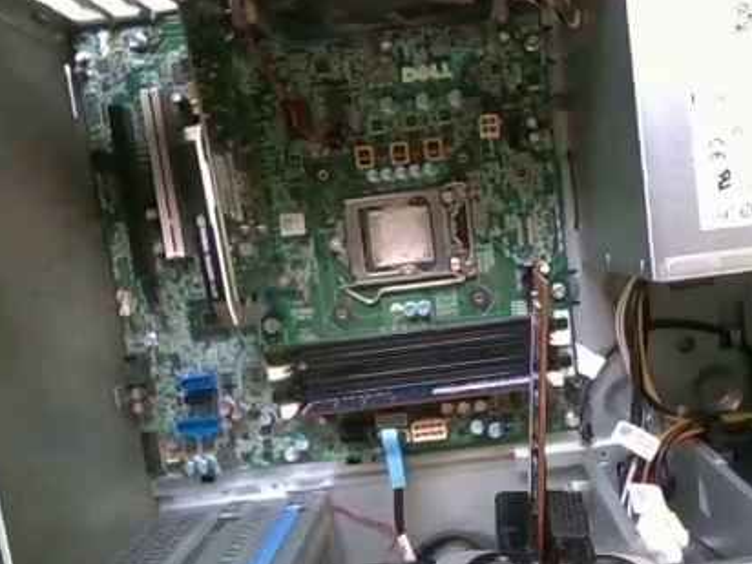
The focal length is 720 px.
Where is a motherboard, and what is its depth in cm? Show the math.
Location: (331, 210)
Endpoints: (108, 247), (560, 196)
Apparent size = √((560 − 108)² + (247 − 196)²) = 455 px
Physical size ≈ 24.5 cm
Distance from the camera = focal length × physical size / apparent size = 720 × 24.5 / 455 = 38.8 cm
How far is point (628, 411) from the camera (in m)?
0.42
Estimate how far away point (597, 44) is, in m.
0.29
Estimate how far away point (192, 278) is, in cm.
38.9
